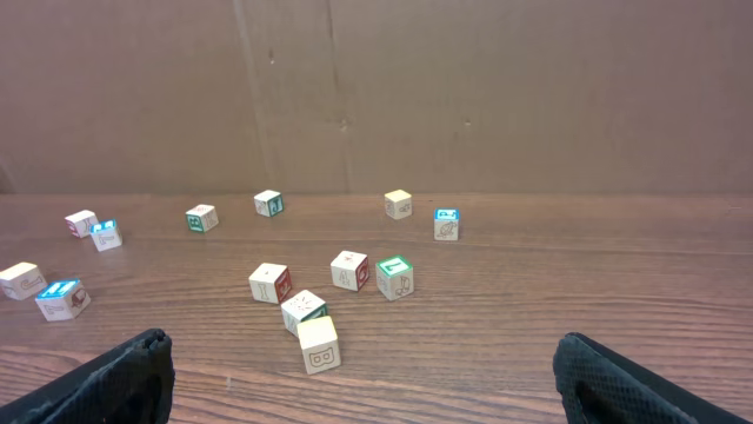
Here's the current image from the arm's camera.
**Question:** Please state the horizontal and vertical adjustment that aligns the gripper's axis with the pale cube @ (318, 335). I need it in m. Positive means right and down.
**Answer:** [-0.046, 0.152]

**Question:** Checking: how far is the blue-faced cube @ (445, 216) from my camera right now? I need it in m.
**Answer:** 0.482

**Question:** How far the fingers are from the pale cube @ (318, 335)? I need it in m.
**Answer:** 0.233

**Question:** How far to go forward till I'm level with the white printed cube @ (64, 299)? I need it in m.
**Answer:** 0.243

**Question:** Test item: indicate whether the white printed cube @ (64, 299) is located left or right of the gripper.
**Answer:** left

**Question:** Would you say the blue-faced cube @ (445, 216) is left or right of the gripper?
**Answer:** right

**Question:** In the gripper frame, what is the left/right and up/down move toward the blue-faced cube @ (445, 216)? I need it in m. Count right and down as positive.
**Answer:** [0.088, 0.135]

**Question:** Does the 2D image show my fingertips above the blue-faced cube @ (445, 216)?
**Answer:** no

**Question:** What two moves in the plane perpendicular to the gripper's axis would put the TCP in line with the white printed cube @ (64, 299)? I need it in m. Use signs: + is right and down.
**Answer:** [-0.321, 0.175]

